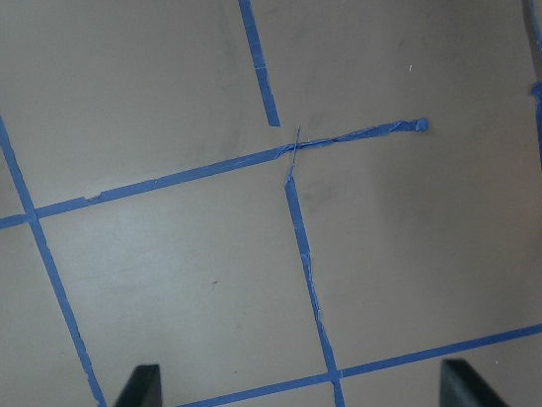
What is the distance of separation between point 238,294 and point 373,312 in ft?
0.45

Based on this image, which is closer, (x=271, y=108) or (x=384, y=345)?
(x=271, y=108)

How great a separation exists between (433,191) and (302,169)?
0.411 feet

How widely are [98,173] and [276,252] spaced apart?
0.18m

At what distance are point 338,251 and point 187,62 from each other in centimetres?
22.3

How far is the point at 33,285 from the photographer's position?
0.45 metres

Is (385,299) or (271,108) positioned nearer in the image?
(271,108)

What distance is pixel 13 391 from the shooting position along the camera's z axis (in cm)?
47.1

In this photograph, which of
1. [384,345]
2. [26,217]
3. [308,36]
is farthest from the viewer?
[384,345]

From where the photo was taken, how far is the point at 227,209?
17.04 inches

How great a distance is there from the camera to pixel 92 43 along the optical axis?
0.40 metres

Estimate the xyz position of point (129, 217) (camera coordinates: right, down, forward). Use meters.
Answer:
(-0.134, 0.014, 0.433)

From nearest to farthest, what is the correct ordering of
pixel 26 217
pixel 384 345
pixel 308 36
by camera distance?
pixel 308 36 < pixel 26 217 < pixel 384 345

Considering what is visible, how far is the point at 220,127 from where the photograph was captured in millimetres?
416

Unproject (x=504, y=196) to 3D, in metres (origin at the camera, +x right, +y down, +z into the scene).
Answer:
(0.220, -0.007, 0.435)

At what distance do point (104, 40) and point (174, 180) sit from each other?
0.444 feet

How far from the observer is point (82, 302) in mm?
451

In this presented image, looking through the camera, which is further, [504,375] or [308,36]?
[504,375]

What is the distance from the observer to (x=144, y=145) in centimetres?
41.9

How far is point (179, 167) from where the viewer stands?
0.42m

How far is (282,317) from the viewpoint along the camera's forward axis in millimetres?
458

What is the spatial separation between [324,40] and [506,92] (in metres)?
0.17

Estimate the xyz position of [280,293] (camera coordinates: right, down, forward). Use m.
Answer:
(0.010, 0.089, 0.452)
